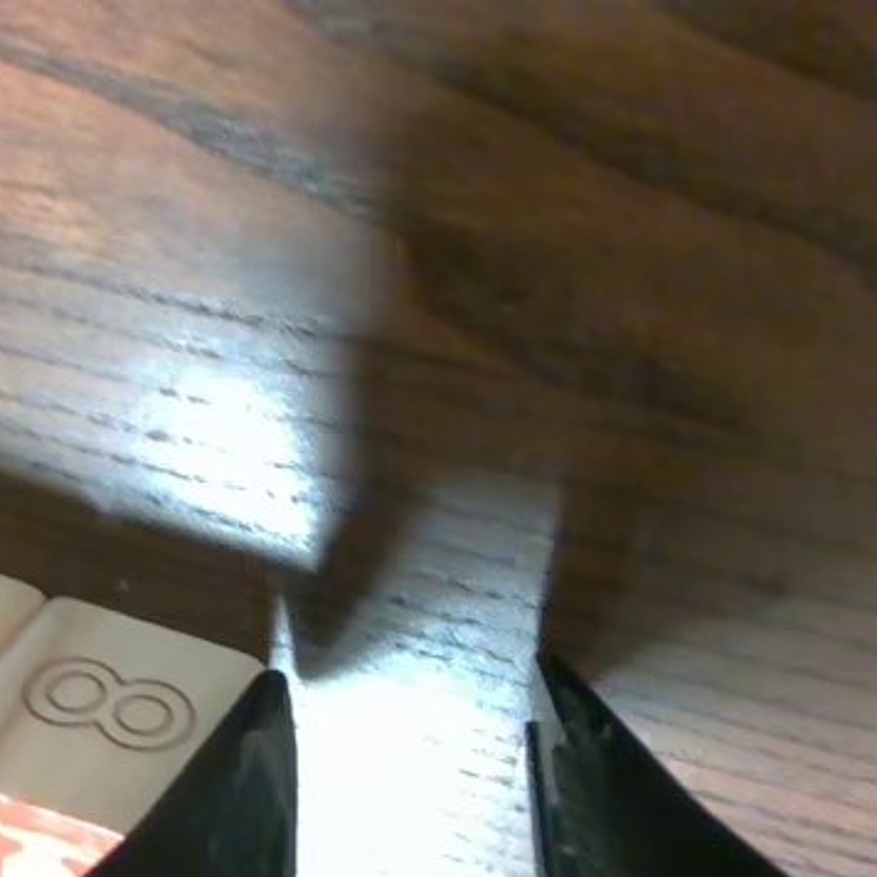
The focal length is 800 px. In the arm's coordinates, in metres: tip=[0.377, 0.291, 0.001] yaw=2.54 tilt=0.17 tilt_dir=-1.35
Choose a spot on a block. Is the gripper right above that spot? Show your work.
Block: at (77, 730)
Spot straight below the gripper: (395, 694)
Gap right in the picture: about -0.032 m
Gap up in the picture: about 0.006 m, ignoring height (the point only appears below the landing spot because of the viewpoint)
Picture right, in the arm's axes = (cos(yaw), sin(yaw)) = (cos(2.54), sin(2.54)) = (-0.824, 0.566)
Picture up, in the arm's axes = (-sin(yaw), cos(yaw)) = (-0.566, -0.824)
Move = gap right * picture right + gap up * picture up = -0.032 * (-0.824, 0.566) + 0.006 * (-0.566, -0.824) = (0.023, -0.023) m
Goal = tip + move = (0.377, 0.291) + (0.023, -0.023) = (0.400, 0.268) m
Distance to move = sqrt(0.023^2 + (-0.023)^2) = 0.033 m
Lined up (within 0.02 m)? 0.033 >= 0.02, so no
